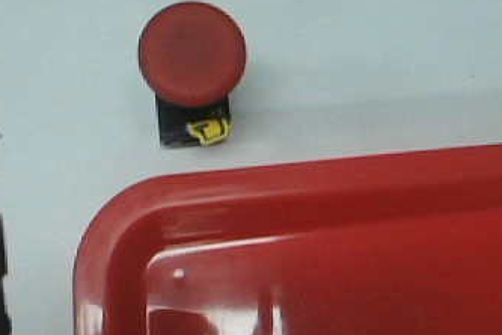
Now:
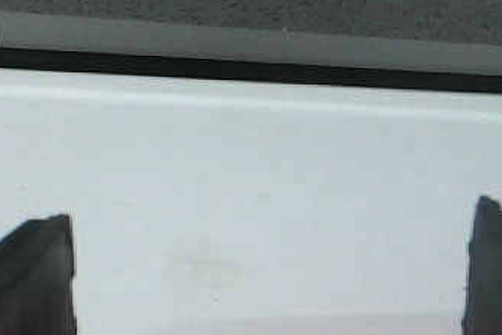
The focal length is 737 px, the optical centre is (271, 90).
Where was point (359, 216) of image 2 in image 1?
out of view
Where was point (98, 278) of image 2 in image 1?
[68, 68]
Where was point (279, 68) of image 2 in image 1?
out of view
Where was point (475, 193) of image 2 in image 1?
out of view
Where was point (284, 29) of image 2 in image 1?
out of view
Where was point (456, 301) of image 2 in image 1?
[485, 74]
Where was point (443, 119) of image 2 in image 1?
out of view
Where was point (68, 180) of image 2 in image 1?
out of view
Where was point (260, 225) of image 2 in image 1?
out of view
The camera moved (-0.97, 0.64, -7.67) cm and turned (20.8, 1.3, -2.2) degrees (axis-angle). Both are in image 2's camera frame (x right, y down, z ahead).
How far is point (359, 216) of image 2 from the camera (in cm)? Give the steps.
Same point in image 1: out of view, so can't triangulate
Depth ≈ 44.1 cm
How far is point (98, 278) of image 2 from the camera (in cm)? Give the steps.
Same point in image 1: (68, 68)
Lens distortion: small
Corrected for the turn = (68, 68) rotated by (-20.8, -1.3, 2.2) degrees = (33, 337)
Parallax in x = 33 − 98 = -65 px
Pixels from centre = 33 − 271 = -238 px
Depth = (focal length × move right − pixels from centre × move ahead) ÷ parallax = (737 × (-0.97) − (-238) × (-7.67)) ÷ (-65) = (-714.89 − 1825.46) ÷ (-65) = -2540.35 ÷ (-65) = 39.1 cm
